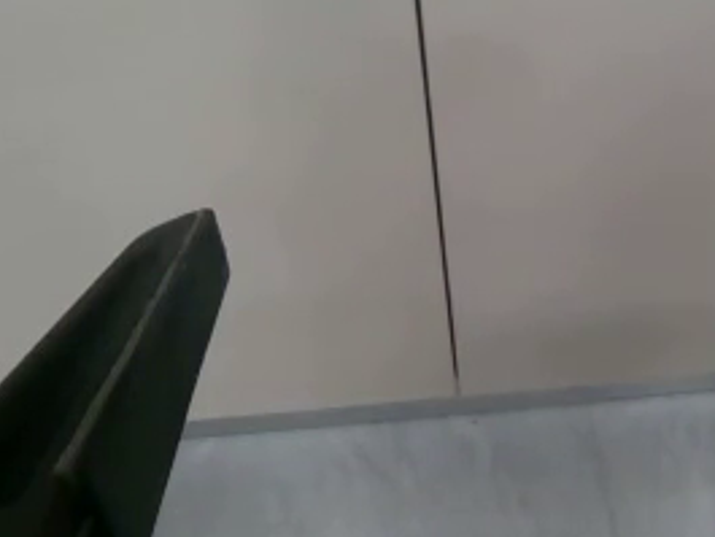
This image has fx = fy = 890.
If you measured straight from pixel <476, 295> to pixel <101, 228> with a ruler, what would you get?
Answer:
About 257 millimetres
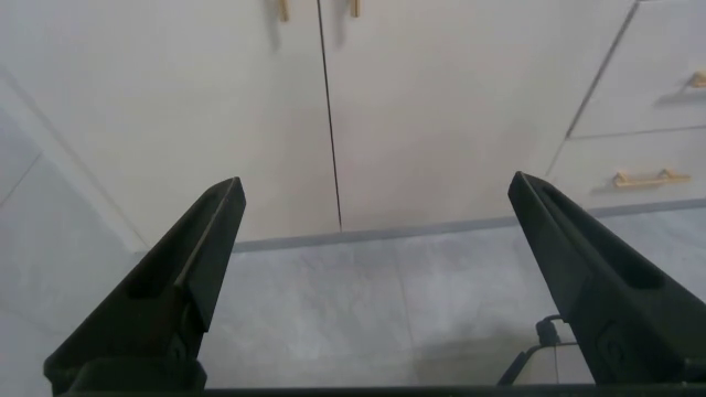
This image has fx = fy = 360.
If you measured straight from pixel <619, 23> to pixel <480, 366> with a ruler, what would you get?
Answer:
About 633 millimetres
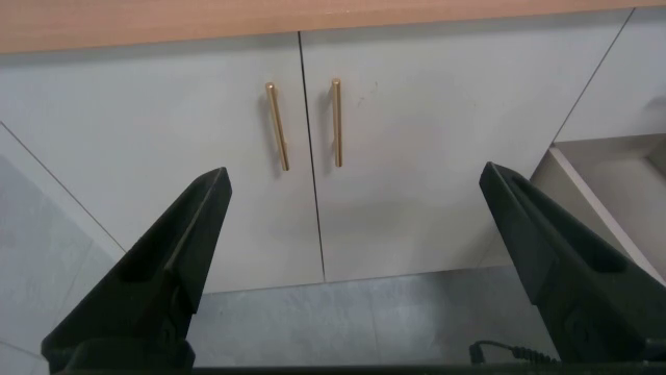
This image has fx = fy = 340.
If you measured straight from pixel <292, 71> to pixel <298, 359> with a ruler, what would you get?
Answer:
About 763 millimetres
